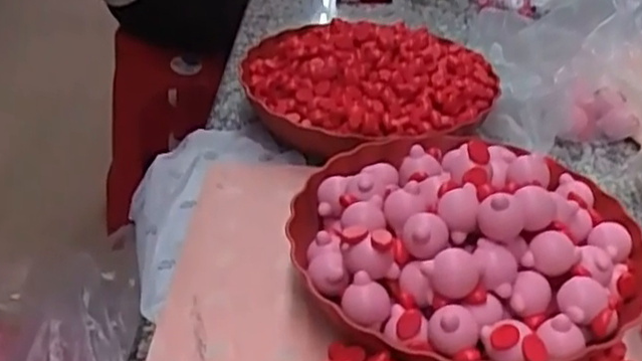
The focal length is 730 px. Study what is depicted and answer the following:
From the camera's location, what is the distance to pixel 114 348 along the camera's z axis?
1.10 metres

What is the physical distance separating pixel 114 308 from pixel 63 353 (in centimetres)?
10.6

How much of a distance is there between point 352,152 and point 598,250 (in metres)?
0.20

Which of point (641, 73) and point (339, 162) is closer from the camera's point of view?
point (339, 162)

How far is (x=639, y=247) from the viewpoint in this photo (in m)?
0.48

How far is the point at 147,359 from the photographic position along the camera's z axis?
444mm

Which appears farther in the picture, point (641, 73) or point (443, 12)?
point (443, 12)

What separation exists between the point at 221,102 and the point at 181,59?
28.39 inches

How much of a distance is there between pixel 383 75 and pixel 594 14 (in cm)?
19.8

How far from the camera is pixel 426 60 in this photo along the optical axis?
640mm

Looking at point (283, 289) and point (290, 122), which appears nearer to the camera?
point (283, 289)

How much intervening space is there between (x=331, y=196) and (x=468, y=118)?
18.3 cm

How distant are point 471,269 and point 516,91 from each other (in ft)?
0.99

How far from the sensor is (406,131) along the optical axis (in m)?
0.59

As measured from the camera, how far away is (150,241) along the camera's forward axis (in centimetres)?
54.9

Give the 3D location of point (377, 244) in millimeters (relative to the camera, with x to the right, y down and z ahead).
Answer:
(34, 38, 430)

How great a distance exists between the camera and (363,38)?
0.65 metres

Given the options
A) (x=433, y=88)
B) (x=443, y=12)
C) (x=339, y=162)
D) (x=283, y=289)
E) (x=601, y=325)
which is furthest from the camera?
(x=443, y=12)

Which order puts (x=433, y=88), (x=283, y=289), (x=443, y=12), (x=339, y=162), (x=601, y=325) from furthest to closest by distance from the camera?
(x=443, y=12) > (x=433, y=88) > (x=339, y=162) > (x=283, y=289) > (x=601, y=325)

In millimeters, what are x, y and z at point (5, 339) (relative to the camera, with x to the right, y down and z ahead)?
(-506, 255, 1194)

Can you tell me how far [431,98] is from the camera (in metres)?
0.61

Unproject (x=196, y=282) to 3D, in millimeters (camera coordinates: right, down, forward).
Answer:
(-85, 69, 499)

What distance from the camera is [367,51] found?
638 millimetres
